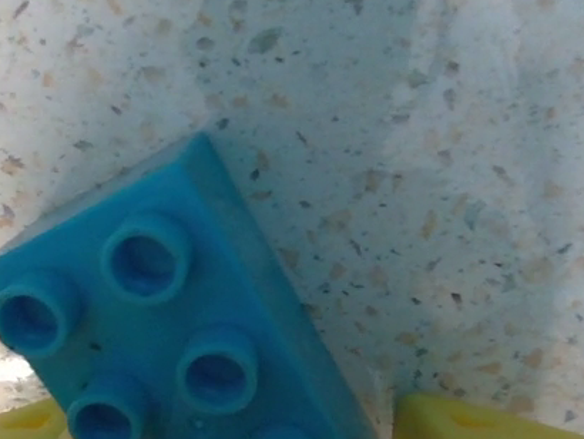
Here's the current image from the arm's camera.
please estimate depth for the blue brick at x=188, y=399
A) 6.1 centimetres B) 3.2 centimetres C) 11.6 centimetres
A) 6.1 centimetres
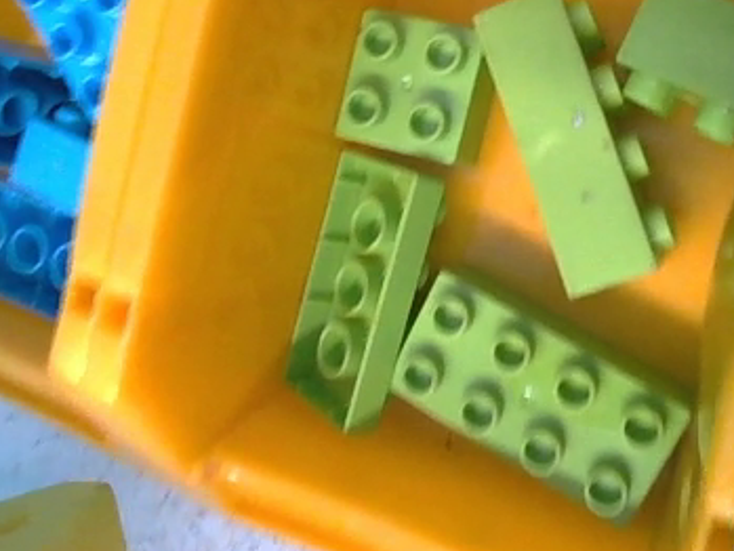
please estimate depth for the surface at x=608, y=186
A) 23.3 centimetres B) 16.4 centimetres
B) 16.4 centimetres
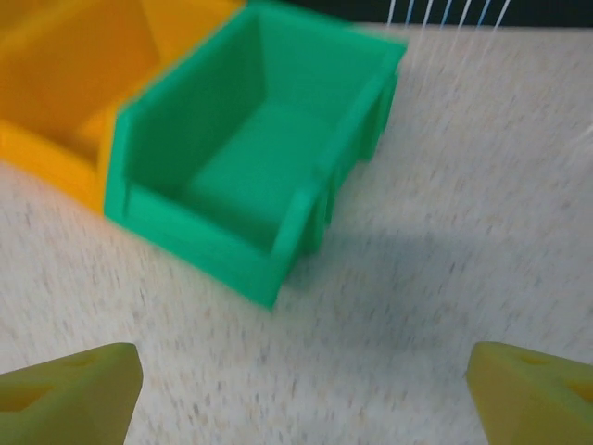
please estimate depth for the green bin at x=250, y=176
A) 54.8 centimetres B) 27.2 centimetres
B) 27.2 centimetres
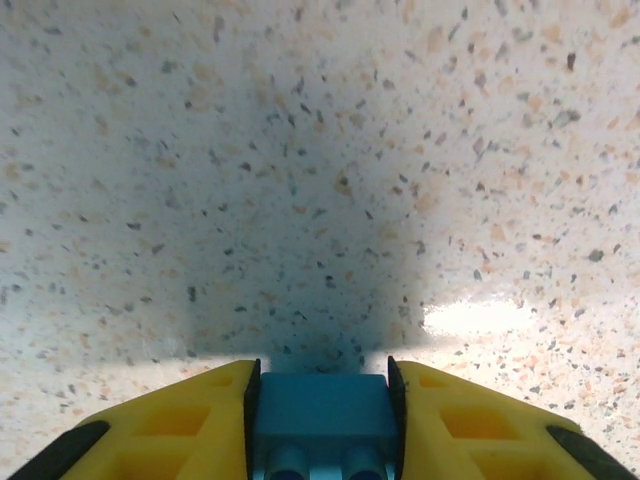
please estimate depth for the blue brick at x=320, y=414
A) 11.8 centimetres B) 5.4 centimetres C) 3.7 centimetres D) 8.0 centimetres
D) 8.0 centimetres
